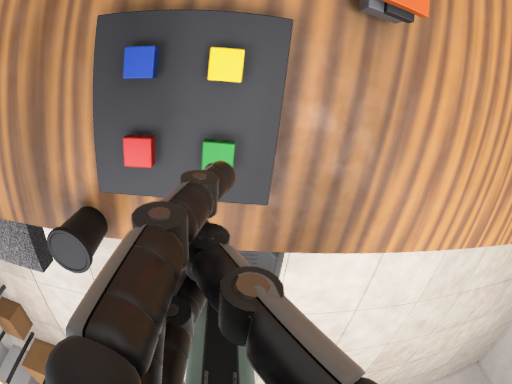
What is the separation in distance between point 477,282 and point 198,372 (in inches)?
101.07

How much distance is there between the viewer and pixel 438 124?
35.8 cm

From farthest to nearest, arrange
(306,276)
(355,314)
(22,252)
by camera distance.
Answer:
(355,314), (306,276), (22,252)

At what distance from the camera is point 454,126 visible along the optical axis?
0.36 meters

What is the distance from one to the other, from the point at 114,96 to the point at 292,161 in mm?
257

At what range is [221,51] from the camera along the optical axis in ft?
0.83

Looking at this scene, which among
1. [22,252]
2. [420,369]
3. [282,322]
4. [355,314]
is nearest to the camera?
[282,322]

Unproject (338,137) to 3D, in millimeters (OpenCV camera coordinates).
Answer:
(119, -79, 360)

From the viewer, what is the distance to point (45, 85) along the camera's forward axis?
0.945 ft

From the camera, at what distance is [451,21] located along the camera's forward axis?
28.2cm

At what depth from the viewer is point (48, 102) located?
0.30 meters

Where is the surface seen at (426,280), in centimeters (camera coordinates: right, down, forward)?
(129.6, 67.3, 162.0)

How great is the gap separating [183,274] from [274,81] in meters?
0.24

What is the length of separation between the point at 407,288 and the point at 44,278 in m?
2.67

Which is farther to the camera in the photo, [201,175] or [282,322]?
[201,175]

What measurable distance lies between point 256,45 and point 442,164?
0.38 metres

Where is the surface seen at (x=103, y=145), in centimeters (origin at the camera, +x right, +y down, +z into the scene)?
(-19.9, -6.1, 29.9)

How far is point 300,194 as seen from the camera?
1.294 ft

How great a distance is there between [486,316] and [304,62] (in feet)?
12.79

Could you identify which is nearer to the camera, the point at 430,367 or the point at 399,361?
the point at 399,361

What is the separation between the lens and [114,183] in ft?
1.05

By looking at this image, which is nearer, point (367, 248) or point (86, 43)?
point (86, 43)

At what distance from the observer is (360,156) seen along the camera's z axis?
375mm
